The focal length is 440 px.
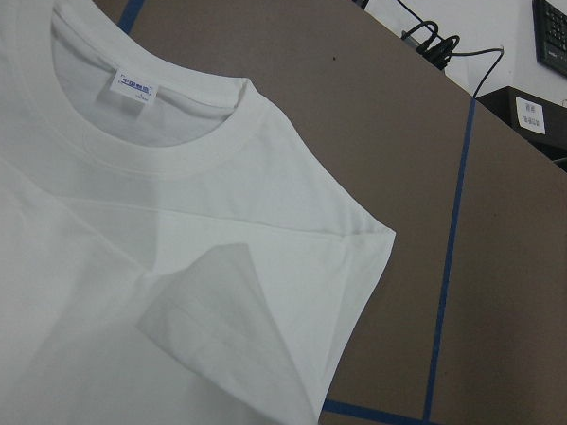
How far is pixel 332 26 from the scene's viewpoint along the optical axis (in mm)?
450

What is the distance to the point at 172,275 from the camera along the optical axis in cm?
32.3

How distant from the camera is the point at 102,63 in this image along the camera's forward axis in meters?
0.32

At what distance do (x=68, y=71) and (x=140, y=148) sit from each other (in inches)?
2.74

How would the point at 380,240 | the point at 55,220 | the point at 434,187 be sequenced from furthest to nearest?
the point at 434,187
the point at 380,240
the point at 55,220

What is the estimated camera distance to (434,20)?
714 mm

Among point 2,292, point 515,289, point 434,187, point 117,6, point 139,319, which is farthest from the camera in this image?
point 515,289

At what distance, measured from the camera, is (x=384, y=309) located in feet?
1.44

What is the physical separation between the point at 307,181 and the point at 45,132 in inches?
8.45

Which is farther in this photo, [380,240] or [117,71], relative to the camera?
[380,240]

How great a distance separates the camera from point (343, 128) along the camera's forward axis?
1.442 ft

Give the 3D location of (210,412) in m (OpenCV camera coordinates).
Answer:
(-0.054, 0.147, 0.323)

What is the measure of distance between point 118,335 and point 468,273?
0.40 m

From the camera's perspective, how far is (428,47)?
0.64m

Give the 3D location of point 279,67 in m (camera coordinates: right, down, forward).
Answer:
(-0.003, -0.133, 0.407)

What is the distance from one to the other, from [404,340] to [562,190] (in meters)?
0.41

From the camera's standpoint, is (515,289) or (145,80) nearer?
(145,80)

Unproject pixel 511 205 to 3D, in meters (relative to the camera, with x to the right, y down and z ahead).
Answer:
(0.303, -0.009, 0.586)

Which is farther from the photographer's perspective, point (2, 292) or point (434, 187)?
point (434, 187)

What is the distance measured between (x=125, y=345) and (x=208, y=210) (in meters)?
0.12

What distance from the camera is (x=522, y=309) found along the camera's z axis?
56.9cm

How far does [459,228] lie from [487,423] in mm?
224

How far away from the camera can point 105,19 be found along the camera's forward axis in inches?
12.74
